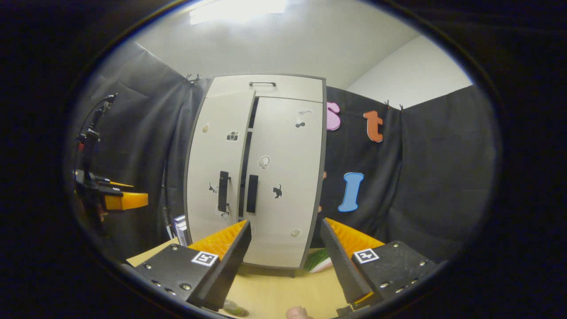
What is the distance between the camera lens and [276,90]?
51.8cm

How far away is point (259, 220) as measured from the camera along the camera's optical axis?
44.7cm

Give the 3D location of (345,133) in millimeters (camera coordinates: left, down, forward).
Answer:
(-422, -228, 887)

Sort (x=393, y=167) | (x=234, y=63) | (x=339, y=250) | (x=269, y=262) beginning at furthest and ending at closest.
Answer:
(x=234, y=63) > (x=393, y=167) > (x=269, y=262) > (x=339, y=250)

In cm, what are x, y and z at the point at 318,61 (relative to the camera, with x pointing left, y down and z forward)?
(-54.8, -183.6, 166.1)

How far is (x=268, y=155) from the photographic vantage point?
469 millimetres

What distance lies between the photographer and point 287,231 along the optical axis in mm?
448

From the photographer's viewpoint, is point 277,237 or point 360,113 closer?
point 277,237

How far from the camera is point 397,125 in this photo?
0.87 m

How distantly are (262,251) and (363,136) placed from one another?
0.99 meters

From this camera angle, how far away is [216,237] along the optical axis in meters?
0.10

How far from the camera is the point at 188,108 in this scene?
896 mm

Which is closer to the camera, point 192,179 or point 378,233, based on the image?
point 192,179

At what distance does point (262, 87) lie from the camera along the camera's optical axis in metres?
0.52

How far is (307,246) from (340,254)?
463 mm

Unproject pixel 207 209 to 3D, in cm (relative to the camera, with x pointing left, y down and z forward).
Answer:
(28.1, 19.7, 44.6)

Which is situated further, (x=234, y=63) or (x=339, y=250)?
(x=234, y=63)

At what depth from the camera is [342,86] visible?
7.389ft

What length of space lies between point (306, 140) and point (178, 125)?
3.400ft

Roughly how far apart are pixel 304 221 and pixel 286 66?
2499 millimetres

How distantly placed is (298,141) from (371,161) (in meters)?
0.71

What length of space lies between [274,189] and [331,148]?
582 millimetres

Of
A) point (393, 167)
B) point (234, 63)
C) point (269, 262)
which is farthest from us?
point (234, 63)
